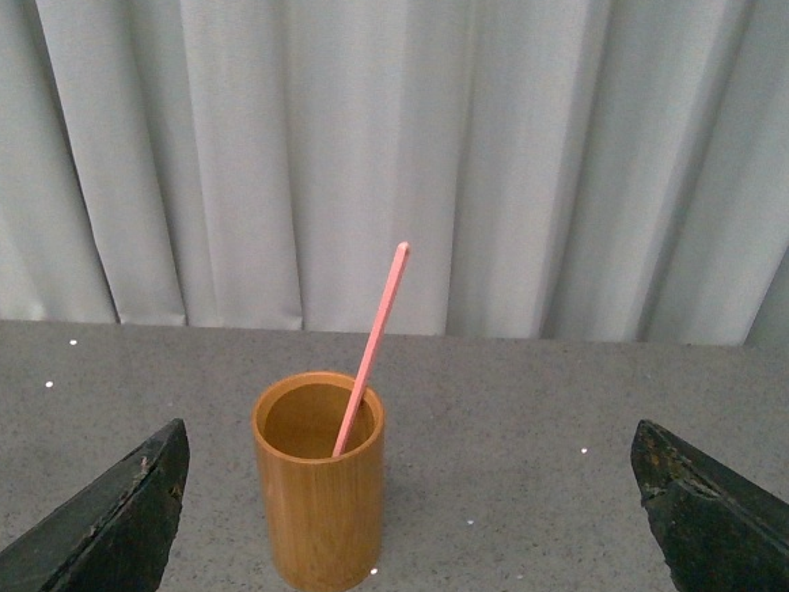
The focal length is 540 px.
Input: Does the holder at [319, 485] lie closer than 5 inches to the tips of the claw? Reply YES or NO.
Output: NO.
